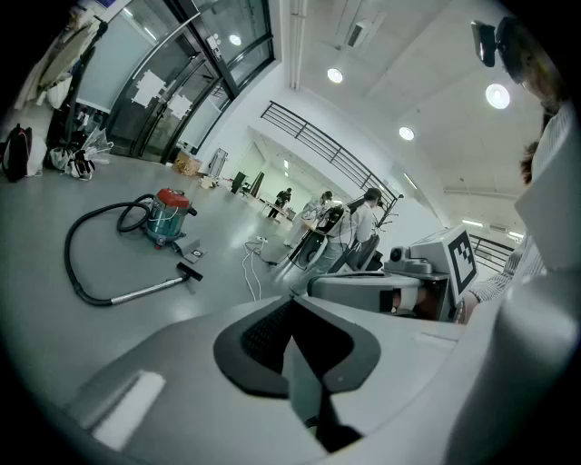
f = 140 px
Point column 302, row 230 is at a depth of 10 ft.
As far as I can tell, point column 401, row 139 is 12 ft from the camera.
In the comparison between point column 219, row 266 and point column 409, row 281, the closer to the camera is point column 409, row 281.
The camera sees point column 384, row 161 at a depth of 15 ft.
The straight-line distance between point column 302, row 230 and point column 409, row 281 is 10 ft.
The range from the camera to point column 408, row 173 is 15 ft.
